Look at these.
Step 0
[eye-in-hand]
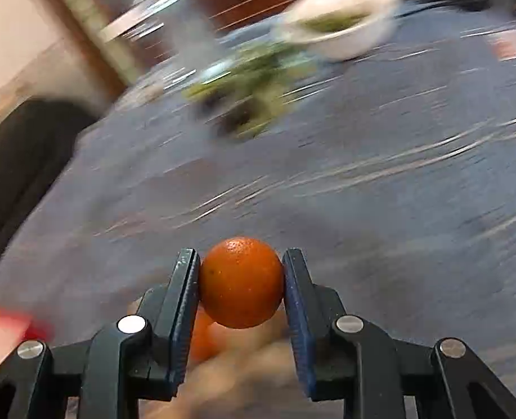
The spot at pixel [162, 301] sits 92 mm from the camera.
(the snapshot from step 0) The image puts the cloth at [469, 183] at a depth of 192 mm.
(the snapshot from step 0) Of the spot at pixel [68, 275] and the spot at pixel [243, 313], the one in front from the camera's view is the spot at pixel [243, 313].
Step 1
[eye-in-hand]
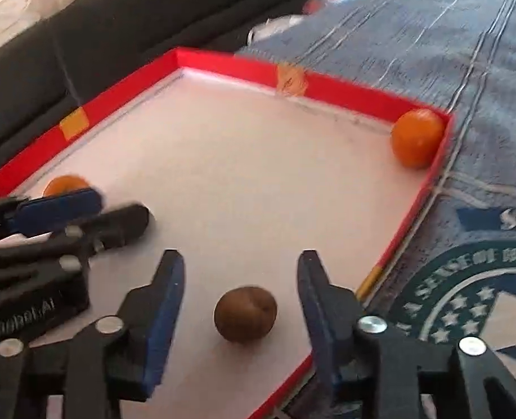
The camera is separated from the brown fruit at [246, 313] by 129 mm.
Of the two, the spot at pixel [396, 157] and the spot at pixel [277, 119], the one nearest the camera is the spot at pixel [396, 157].
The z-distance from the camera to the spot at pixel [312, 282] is 102 mm.
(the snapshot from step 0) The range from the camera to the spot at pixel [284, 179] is 279 mm.
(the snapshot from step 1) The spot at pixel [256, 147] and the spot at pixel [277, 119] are 31 mm apart.
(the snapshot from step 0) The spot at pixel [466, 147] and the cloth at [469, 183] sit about 34 mm from each other.
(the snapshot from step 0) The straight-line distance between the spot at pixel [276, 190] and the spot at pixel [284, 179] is 12 mm.
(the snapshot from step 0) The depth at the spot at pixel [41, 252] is 405 mm.
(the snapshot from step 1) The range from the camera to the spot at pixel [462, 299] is 131 mm.
